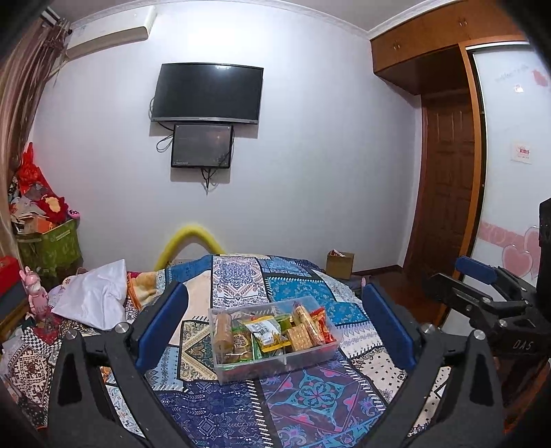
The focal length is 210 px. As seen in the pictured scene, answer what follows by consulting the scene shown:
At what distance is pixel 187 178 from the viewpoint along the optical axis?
132.7cm

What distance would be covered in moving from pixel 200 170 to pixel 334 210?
1.09 meters

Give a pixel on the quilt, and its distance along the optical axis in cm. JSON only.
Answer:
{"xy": [300, 400], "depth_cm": 27.6}

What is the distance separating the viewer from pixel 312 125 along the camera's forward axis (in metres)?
1.48

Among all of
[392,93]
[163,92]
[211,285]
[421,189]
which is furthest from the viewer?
[421,189]

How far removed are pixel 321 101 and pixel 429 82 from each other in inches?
46.20

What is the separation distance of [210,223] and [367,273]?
64.35 inches

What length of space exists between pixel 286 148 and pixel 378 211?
1.09 m

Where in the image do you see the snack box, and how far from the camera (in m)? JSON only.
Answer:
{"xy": [274, 336], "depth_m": 0.346}

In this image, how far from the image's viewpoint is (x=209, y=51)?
111.4 centimetres

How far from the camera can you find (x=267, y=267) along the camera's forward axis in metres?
0.75

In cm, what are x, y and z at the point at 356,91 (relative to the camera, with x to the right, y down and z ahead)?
(70.1, -114.8, 149.6)

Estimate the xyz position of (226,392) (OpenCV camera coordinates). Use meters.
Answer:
(-0.093, 0.317, 0.294)

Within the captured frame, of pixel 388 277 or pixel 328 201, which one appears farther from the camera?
pixel 388 277

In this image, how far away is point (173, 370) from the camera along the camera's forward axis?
31.9 centimetres

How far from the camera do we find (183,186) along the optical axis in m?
1.33

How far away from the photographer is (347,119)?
1.54 metres

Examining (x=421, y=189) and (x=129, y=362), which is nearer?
(x=129, y=362)

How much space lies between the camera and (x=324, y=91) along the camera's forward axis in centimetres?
142.8
